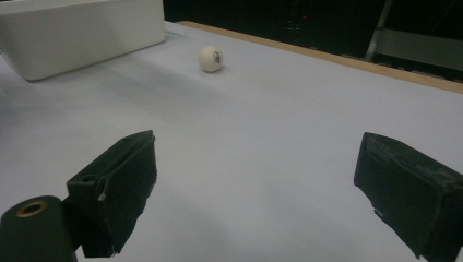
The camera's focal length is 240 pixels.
[request] Would the ball at column 211, row 57 make it through a 19 mm-wide passage?
(A) Yes
(B) No
[reply] B
[request] Depth of the ball at column 211, row 57 from the viewer?
(A) 193 mm
(B) 366 mm
[reply] B
